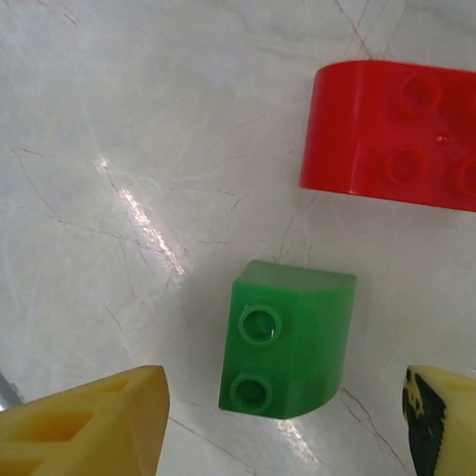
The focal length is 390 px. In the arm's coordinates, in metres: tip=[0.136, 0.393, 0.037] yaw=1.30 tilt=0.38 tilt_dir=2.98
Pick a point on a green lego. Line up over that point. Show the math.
Green lego: at (291, 312)
Spot straight below the gripper: (285, 386)
Error right in the picture ≈ 0.002 m
Error up in the picture ≈ 0.019 m
Picture right, in the arm's axes = (cos(yaw), sin(yaw)) = (cos(1.30), sin(1.30)) = (0.267, 0.964)
Picture up, in the arm's axes = (-sin(yaw), cos(yaw)) = (-0.964, 0.267)
Move = error right * picture right + error up * picture up = 0.002 * (0.267, 0.964) + 0.019 * (-0.964, 0.267) = (-0.018, 0.007) m
Goal = tip + move = (0.136, 0.393) + (-0.018, 0.007) = (0.118, 0.400) m
Distance to move = sqrt((-0.018)^2 + 0.007^2) = 0.019 m
Lined up before moving (within 0.02 m)? 0.019 < 0.02, so yes
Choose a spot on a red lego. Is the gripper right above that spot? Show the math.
Red lego: at (404, 133)
Spot straight below the gripper: (285, 386)
Error right in the picture ≈ 0.027 m
Error up in the picture ≈ 0.058 m
Picture right, in the arm's axes = (cos(yaw), sin(yaw)) = (cos(1.30), sin(1.30)) = (0.267, 0.964)
Picture up, in the arm's axes = (-sin(yaw), cos(yaw)) = (-0.964, 0.267)
Move = error right * picture right + error up * picture up = 0.027 * (0.267, 0.964) + 0.058 * (-0.964, 0.267) = (-0.049, 0.042) m
Goal = tip + move = (0.136, 0.393) + (-0.049, 0.042) = (0.087, 0.435) m
Distance to move = sqrt((-0.049)^2 + 0.042^2) = 0.065 m
Lined up (within 0.02 m)? 0.065 >= 0.02, so no
